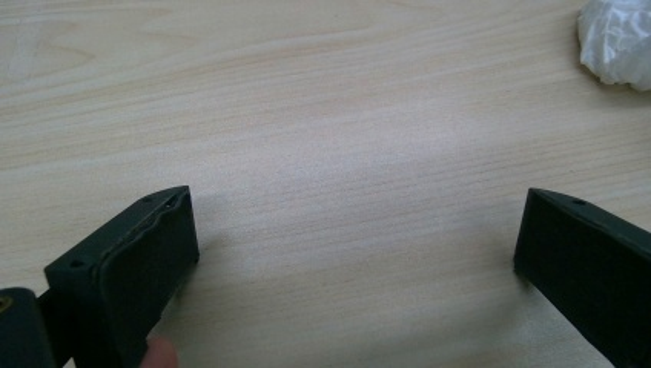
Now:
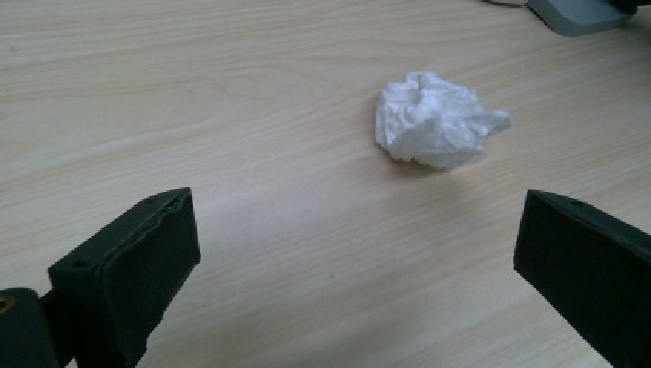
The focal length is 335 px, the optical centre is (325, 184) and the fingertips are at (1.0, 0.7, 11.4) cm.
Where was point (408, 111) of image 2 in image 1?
[646, 17]
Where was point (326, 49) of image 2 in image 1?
out of view
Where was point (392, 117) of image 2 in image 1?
[616, 27]
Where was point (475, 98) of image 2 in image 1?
out of view
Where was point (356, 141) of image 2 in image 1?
[550, 62]
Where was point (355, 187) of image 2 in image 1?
[552, 112]
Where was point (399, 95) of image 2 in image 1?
[629, 0]
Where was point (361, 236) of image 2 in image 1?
[565, 167]
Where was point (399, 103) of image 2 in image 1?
[630, 9]
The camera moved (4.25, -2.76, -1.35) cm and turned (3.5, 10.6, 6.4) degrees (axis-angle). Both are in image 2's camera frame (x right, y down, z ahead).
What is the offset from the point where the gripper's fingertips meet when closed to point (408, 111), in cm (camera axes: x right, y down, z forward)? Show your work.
In image 1: (646, 17)
Lens distortion: small
With the camera's turn undone = (646, 17) rotated by (-3.5, -10.6, -6.4) degrees = (522, 36)
Parallax in x = 522 − 408 = 114 px
Pixels from centre = 522 − 325 = 197 px
Depth = (focal length × move right − pixels from centre × move ahead) / parallax = (335 × 4.25 − 197 × (-1.35)) / 114 = (1423.75 − (-265.95)) / 114 = 1689.7 / 114 = 14.8 cm
Right of the camera = (x − centre x) × depth / focal length = (408 − 325) × 14.8 / 335 = 3.7 cm
Down from the camera = (y − centre y) × depth / focal length = (111 − 184) × 14.8 / 335 = -3.2 cm
Offset = (right, down, depth) − fingertips = (3.7, -3.2, 14.8) − (1.0, 0.7, 11.4) = (2.7, -3.9, 3.4) cm
Between the fingers? no
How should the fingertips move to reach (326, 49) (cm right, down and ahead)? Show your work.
In image 1: out of view, so can't triangulate
Estimated depth ≈ 19.2 cm
Right of the camera = (x − centre x) × depth / focal length = (326 − 325) × 19.2 / 335 = 0.1 cm
Down from the camera = (y − centre y) × depth / focal length = (49 − 184) × 19.2 / 335 = -7.7 cm
Offset = (right, down, depth) − fingertips = (0.1, -7.7, 19.2) − (1.0, 0.7, 11.4) = (-0.9, -8.4, 7.8) cm
Between the fingers? no
